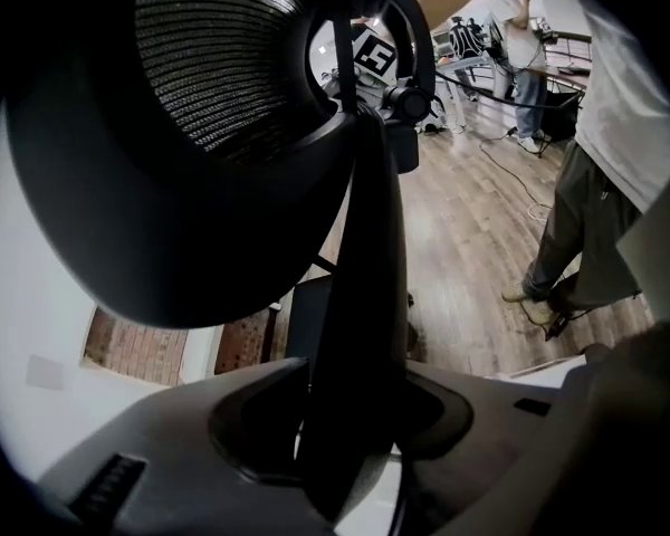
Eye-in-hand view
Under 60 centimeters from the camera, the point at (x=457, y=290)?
no
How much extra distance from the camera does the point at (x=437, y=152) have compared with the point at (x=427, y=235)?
36.9 centimeters
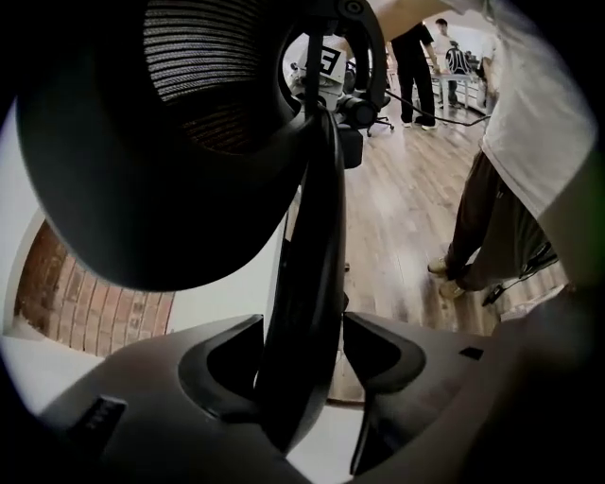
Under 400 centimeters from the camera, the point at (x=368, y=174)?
yes
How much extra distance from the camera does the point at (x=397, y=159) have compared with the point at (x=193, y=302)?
92.0 centimeters
